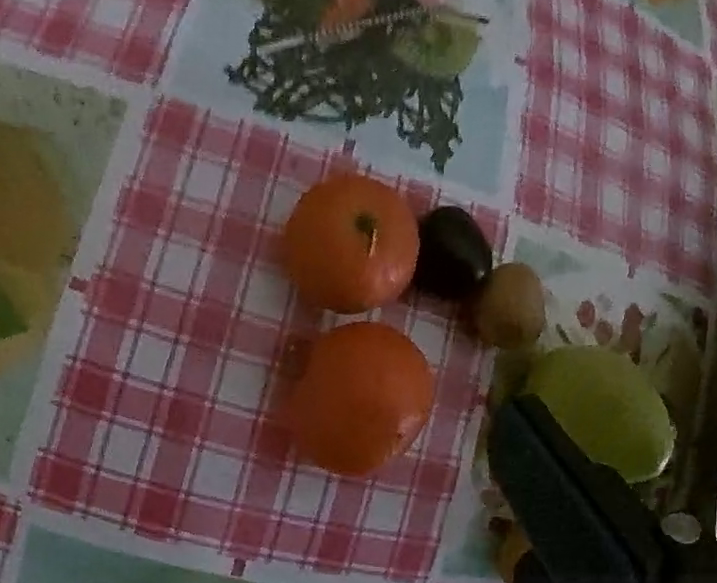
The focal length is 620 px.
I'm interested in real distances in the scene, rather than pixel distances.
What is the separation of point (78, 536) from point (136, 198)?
96 mm

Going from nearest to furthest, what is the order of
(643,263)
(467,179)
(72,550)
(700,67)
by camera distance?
(72,550)
(467,179)
(643,263)
(700,67)

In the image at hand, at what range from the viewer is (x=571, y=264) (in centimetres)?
21.4

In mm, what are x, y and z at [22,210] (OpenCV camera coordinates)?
(-91, -21, 149)

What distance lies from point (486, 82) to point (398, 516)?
14.9 centimetres

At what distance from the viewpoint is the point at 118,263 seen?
158 millimetres

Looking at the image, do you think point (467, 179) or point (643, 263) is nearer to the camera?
point (467, 179)

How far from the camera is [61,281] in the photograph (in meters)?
0.152

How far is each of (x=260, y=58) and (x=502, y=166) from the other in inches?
3.56

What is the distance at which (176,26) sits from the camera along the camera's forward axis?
0.172 meters

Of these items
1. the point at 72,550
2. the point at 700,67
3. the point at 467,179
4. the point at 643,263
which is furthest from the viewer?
the point at 700,67

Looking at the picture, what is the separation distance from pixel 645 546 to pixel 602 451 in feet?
0.324

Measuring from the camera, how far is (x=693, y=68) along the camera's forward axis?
264 mm

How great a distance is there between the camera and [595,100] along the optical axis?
9.08 inches

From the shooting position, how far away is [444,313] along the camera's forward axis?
0.193 m

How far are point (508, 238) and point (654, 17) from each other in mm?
158

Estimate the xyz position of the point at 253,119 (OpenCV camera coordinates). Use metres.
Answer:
(-0.031, -0.052, 0.177)

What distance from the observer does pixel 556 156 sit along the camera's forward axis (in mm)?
218

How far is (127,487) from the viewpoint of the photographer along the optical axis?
0.151 metres

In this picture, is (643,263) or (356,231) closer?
(356,231)

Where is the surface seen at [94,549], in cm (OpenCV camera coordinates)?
(-6.7, 7.2, 14.5)

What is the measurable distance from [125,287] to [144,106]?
0.054 m

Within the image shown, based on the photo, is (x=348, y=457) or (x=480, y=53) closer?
(x=348, y=457)
